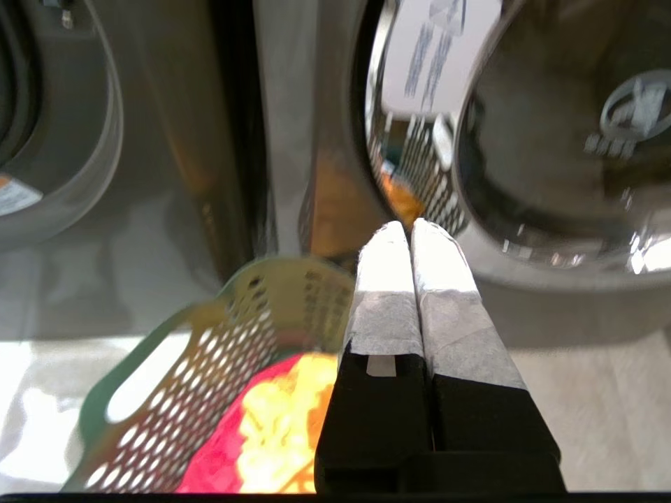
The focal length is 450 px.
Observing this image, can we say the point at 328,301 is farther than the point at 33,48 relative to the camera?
Yes

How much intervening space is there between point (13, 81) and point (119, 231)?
0.178 meters

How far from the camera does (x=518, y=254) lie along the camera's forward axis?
45.7cm

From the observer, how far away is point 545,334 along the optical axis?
720 millimetres

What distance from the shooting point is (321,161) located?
1.261ft

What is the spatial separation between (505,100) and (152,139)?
281mm

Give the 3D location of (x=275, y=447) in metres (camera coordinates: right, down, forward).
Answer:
(-0.076, 0.256, 0.605)

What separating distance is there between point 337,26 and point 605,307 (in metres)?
0.566

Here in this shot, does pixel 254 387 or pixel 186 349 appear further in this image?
pixel 254 387

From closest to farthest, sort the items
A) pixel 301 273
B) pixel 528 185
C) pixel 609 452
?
1. pixel 528 185
2. pixel 301 273
3. pixel 609 452

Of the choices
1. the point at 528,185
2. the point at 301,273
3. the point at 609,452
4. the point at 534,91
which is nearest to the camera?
the point at 534,91

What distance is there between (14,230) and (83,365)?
12.71 inches

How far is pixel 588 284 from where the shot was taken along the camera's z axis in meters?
0.511

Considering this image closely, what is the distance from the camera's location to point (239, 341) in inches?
23.38

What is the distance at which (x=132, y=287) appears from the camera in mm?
626

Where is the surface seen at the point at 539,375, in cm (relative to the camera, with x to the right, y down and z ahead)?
(37.0, 22.3, 79.2)

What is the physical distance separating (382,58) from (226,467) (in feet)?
1.791

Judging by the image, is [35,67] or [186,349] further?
[186,349]

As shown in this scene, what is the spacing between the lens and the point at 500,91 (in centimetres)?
29.3

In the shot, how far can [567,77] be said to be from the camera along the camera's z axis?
286 mm

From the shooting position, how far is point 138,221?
0.495 meters

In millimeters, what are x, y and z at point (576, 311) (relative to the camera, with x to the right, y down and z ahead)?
(352, 86, 634)

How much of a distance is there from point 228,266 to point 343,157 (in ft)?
0.979
